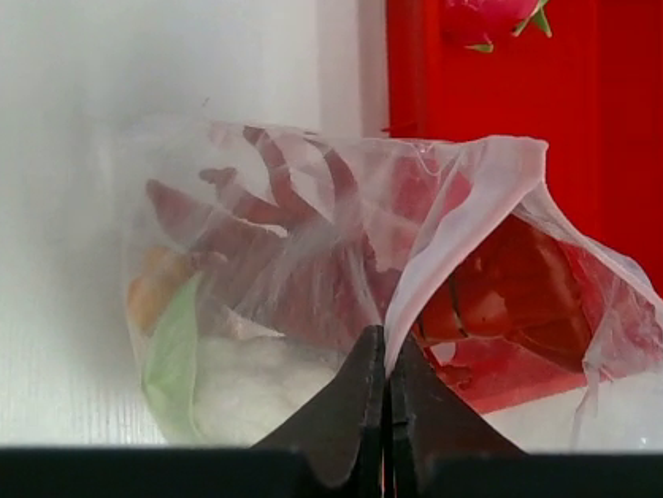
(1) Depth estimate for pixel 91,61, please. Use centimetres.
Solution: 39.8 cm
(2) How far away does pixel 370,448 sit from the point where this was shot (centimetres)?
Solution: 8.3 cm
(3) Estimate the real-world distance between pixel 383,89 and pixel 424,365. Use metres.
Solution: 0.410 m
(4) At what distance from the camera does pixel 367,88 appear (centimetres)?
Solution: 49.1 cm
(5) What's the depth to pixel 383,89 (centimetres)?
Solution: 49.8 cm
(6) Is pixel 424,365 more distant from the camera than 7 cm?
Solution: Yes
